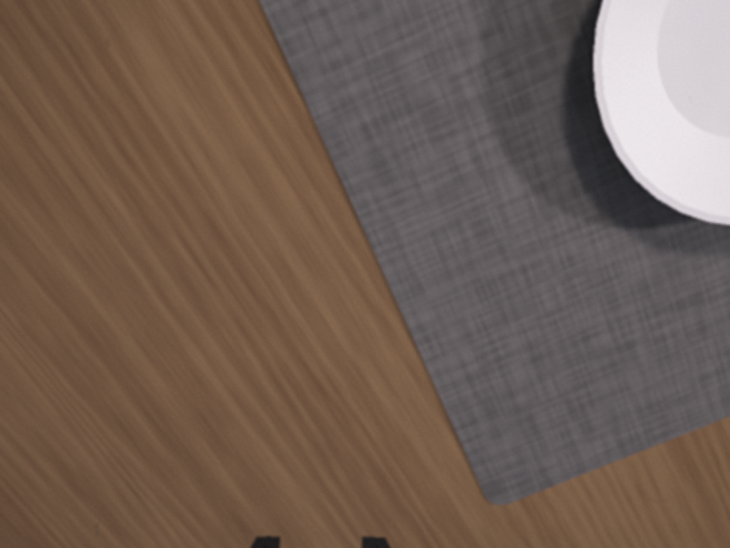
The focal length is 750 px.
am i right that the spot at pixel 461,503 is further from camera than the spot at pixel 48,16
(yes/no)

yes

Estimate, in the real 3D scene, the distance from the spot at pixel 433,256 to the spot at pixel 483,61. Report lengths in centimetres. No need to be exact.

8 centimeters

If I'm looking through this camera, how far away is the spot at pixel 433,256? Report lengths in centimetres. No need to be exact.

32 centimeters

